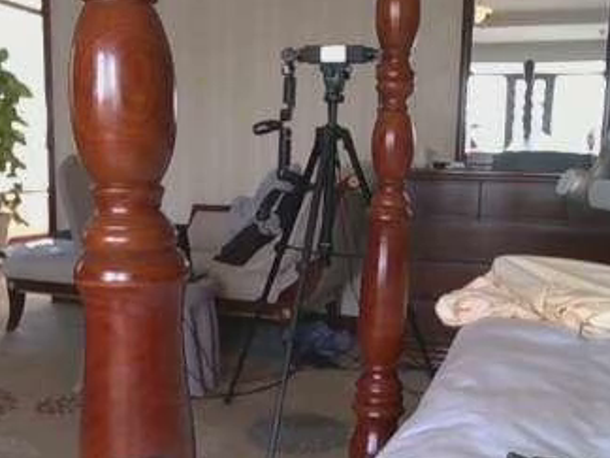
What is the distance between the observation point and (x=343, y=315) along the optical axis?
12.348 ft

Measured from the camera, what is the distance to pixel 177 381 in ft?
1.922

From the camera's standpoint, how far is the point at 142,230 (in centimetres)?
56.5

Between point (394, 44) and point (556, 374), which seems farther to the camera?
point (394, 44)

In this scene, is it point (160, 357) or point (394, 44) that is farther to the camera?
point (394, 44)

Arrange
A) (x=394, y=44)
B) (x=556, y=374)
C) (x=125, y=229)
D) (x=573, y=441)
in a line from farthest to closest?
(x=394, y=44), (x=556, y=374), (x=573, y=441), (x=125, y=229)

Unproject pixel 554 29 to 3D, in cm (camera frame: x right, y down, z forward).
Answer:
(113.4, -90.0, 346.5)

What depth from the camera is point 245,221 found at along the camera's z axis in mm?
3796

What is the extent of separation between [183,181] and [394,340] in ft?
9.613

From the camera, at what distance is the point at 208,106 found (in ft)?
13.473

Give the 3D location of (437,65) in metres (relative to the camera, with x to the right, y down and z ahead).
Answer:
(0.639, -0.780, 3.659)

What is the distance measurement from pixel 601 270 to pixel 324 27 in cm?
266.7

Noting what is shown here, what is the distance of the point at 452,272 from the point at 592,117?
961mm

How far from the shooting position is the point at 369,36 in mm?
3806

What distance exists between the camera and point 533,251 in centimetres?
319.9

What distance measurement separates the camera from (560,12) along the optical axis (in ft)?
11.328

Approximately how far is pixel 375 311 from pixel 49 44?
11.855 ft

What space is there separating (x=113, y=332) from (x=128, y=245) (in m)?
0.067

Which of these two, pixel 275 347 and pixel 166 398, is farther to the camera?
pixel 275 347

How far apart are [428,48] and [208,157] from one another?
1304 mm

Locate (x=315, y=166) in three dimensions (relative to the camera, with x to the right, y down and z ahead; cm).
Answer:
(3.5, -20.0, 248.3)

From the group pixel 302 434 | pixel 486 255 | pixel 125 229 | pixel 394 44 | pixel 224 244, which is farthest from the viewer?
pixel 224 244

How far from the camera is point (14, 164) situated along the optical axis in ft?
17.047
